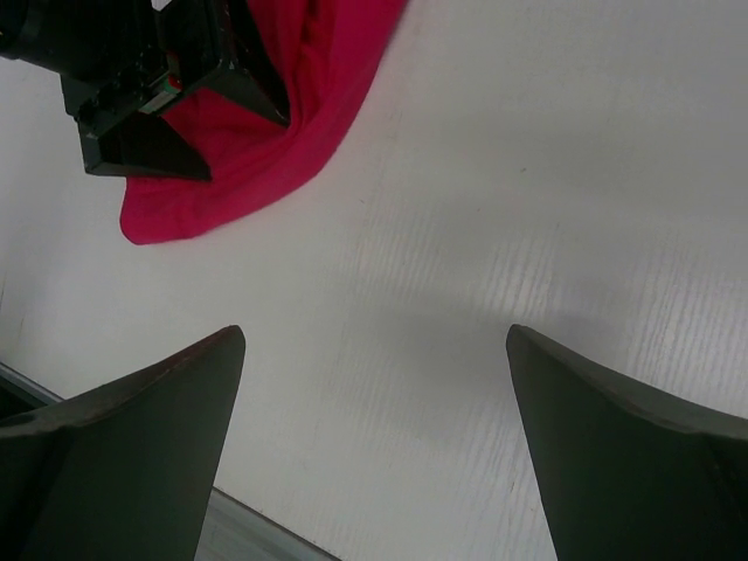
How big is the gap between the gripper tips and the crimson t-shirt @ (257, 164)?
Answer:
~20.3 centimetres.
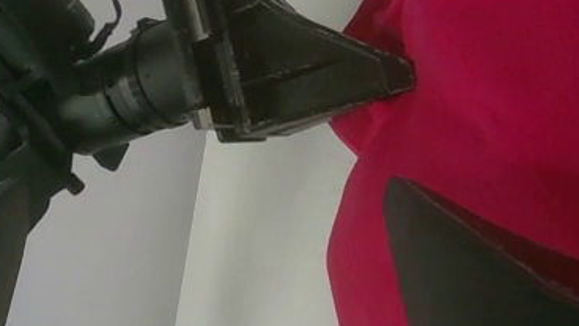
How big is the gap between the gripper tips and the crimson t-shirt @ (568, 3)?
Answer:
~15.5 centimetres.
